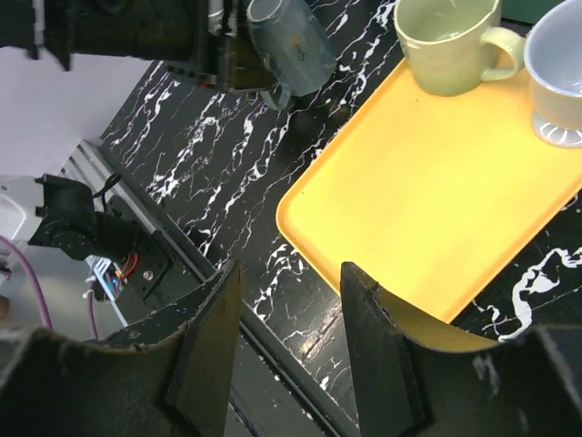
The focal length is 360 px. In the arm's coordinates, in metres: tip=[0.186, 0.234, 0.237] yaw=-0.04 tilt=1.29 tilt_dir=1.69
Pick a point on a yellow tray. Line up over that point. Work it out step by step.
Yellow tray: at (431, 188)
Going straight down, the gripper lands at: (406, 320)
Gap right in the picture ≈ 0.040 m
Gap up in the picture ≈ 0.124 m
Picture right, in the arm's axes = (cos(yaw), sin(yaw)) = (cos(-0.04), sin(-0.04)) = (0.999, -0.040)
Picture up, in the arm's axes = (-sin(yaw), cos(yaw)) = (0.040, 0.999)
Move = gap right × picture right + gap up × picture up = 0.040 × (0.999, -0.040) + 0.124 × (0.040, 0.999) = (0.045, 0.122) m
Goal = tip + move = (0.186, 0.234) + (0.045, 0.122) = (0.231, 0.356) m
Distance to move = √(0.045² + 0.122²) = 0.130 m
Already lined up (within 0.02 m)? 0.130 ≥ 0.02, so no
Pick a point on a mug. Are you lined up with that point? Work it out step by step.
Mug: at (449, 45)
Going straight down, the gripper lands at: (406, 320)
Gap right in the picture ≈ 0.082 m
Gap up in the picture ≈ 0.211 m
Picture right, in the arm's axes = (cos(yaw), sin(yaw)) = (cos(-0.04), sin(-0.04)) = (0.999, -0.040)
Picture up, in the arm's axes = (-sin(yaw), cos(yaw)) = (0.040, 0.999)
Move = gap right × picture right + gap up × picture up = 0.082 × (0.999, -0.040) + 0.211 × (0.040, 0.999) = (0.090, 0.208) m
Goal = tip + move = (0.186, 0.234) + (0.090, 0.208) = (0.276, 0.442) m
Distance to move = √(0.090² + 0.208²) = 0.227 m
Lined up (within 0.02 m)? 0.227 ≥ 0.02, so no
